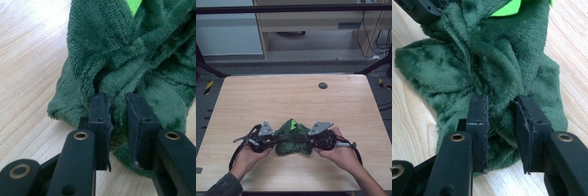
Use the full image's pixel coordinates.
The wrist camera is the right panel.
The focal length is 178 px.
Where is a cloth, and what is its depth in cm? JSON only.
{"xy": [488, 61], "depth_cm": 11.4}
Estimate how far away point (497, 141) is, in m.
0.118
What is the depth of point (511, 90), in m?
0.102
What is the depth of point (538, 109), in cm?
8.5
